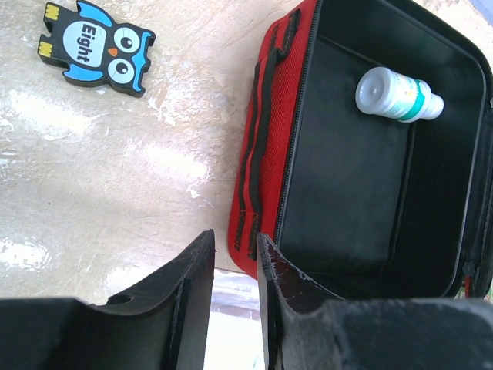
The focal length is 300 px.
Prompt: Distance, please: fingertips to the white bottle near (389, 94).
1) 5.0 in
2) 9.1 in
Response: 2)

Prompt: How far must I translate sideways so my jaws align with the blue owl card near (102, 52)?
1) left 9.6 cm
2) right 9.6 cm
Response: 1)

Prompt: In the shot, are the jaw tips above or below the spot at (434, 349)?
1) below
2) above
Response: 2)

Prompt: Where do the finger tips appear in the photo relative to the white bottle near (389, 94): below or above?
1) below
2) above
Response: 1)

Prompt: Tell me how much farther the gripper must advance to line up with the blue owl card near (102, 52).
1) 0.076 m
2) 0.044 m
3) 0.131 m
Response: 3)

